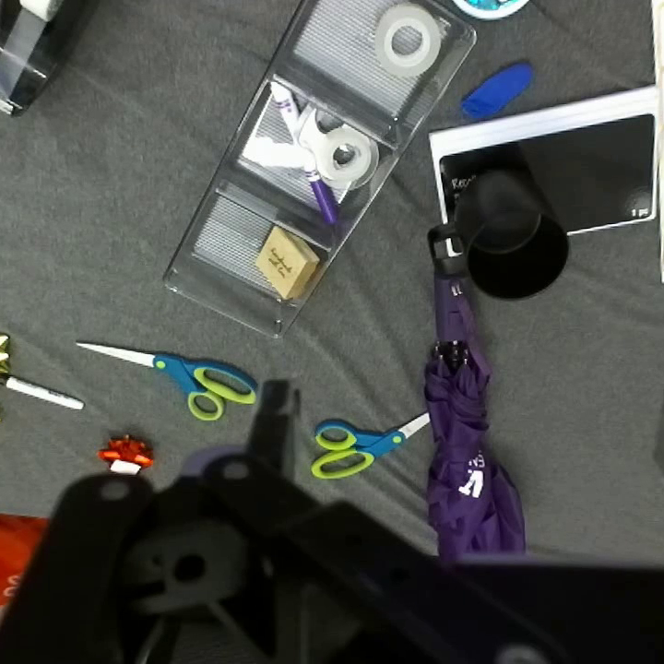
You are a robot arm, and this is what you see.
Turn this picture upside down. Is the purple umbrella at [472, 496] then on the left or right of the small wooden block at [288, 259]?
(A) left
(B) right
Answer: A
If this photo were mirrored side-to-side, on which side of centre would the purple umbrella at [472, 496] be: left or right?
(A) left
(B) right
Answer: A
